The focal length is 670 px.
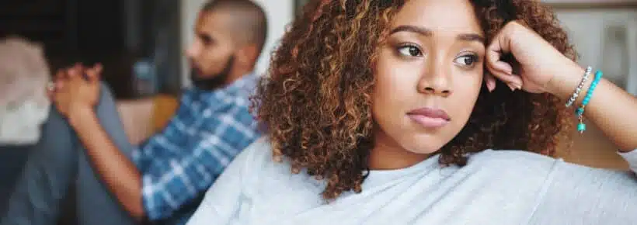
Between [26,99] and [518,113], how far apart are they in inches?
115

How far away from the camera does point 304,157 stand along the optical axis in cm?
109

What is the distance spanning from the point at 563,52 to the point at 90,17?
4972 millimetres

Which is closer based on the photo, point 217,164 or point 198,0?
point 217,164

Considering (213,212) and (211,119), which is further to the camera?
(211,119)

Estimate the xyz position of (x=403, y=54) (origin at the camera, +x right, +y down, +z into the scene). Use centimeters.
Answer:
(12, -8, 97)

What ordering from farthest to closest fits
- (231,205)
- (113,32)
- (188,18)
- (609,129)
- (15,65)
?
(113,32), (188,18), (15,65), (231,205), (609,129)

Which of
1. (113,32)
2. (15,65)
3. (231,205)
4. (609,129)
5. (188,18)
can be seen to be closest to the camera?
(609,129)

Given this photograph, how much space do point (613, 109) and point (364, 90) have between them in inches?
13.5

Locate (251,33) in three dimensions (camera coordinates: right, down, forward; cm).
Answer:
(-20, -23, 196)

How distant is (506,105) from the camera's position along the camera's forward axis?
3.66ft

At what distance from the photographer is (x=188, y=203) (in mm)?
1631

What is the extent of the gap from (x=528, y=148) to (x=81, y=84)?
1.16 metres

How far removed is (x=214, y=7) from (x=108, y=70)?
3.43 m

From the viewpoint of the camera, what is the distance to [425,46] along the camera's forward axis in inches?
37.8

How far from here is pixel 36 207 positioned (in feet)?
5.53

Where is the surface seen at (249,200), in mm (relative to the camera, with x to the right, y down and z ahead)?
(-115, 147, 1117)

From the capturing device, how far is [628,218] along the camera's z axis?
35.1 inches

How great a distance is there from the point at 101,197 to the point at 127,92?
3.46 meters

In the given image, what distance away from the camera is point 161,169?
5.49 feet

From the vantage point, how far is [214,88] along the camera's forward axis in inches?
74.1

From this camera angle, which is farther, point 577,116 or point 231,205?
point 231,205

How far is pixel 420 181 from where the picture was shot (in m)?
1.03
